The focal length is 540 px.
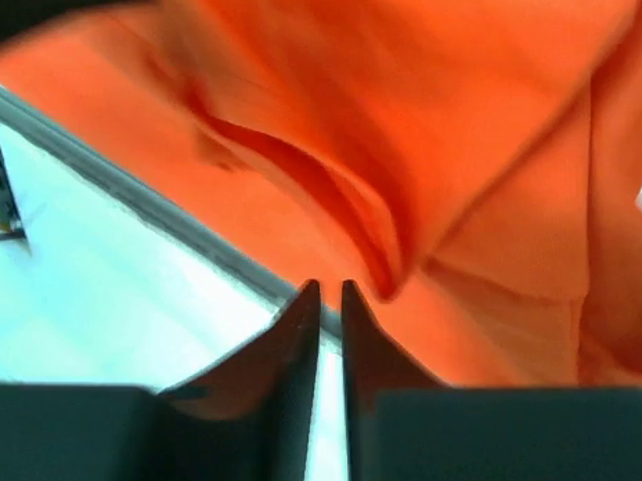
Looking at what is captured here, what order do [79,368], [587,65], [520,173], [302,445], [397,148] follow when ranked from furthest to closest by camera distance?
1. [79,368]
2. [397,148]
3. [520,173]
4. [587,65]
5. [302,445]

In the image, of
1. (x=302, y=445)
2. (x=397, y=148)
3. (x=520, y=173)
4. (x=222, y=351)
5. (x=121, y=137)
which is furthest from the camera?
(x=222, y=351)

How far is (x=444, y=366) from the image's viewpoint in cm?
22.2

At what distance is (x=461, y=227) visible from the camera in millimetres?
183

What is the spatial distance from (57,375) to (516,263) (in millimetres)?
586

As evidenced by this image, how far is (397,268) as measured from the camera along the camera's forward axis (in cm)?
20.2

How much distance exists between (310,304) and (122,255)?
280 millimetres

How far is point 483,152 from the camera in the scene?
164 mm

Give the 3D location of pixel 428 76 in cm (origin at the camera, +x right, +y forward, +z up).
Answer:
(3.4, 16.9, 5.2)

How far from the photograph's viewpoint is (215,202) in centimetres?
27.3

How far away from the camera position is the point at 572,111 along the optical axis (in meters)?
0.145

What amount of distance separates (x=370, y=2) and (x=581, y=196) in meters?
0.088

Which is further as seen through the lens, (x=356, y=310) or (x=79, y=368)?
(x=79, y=368)

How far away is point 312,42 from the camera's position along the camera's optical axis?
0.624 ft

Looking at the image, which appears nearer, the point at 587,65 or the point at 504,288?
the point at 587,65

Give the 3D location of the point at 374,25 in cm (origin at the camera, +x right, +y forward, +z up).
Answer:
(1.7, 17.1, 6.9)

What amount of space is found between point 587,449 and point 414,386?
0.161ft

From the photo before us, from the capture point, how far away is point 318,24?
0.605ft

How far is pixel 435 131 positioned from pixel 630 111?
5.9 cm

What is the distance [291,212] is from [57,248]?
0.286m

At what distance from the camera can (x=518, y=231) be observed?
6.66 inches

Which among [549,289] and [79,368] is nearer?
[549,289]

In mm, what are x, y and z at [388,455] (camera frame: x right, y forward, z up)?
(4, 32, -13)
